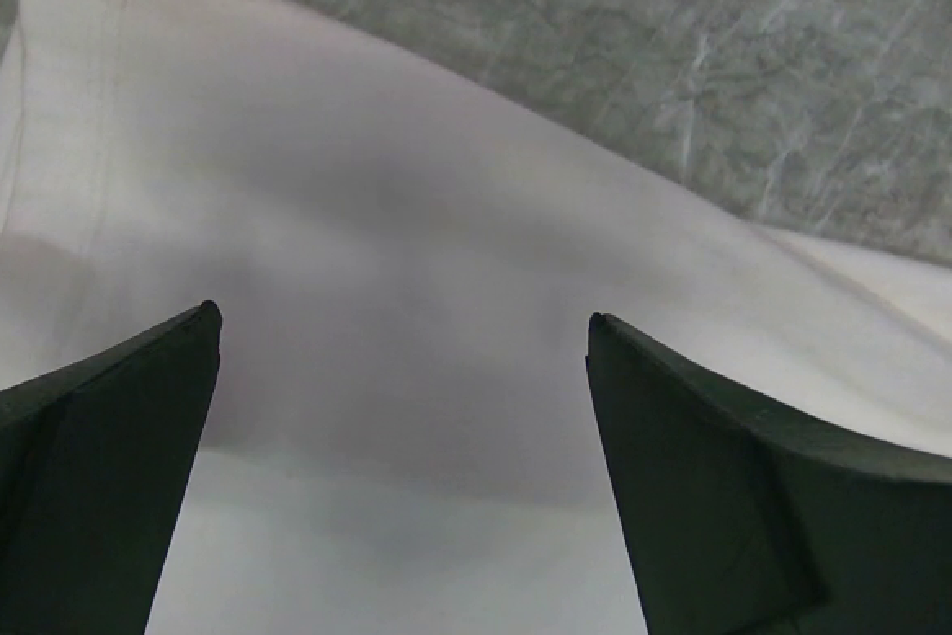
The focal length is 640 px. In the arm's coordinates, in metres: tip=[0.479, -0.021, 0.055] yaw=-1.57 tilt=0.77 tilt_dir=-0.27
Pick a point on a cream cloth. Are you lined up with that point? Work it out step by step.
Cream cloth: at (405, 244)
Spot straight below the gripper: (374, 290)
Offset right in the picture: about 0.009 m
Offset up in the picture: about 0.013 m
Picture right, in the arm's axes = (cos(yaw), sin(yaw)) = (cos(-1.57), sin(-1.57)) = (0.001, -1.000)
Picture up, in the arm's axes = (-sin(yaw), cos(yaw)) = (1.000, 0.001)
Move = offset right * picture right + offset up * picture up = 0.009 * (0.001, -1.000) + 0.013 * (1.000, 0.001) = (0.013, -0.009) m
Target = tip + move = (0.479, -0.021) + (0.013, -0.009) = (0.492, -0.030) m
Distance to move = sqrt(0.013^2 + (-0.009)^2) = 0.016 m
Lined up (within 0.02 m)? 0.016 < 0.02, so yes
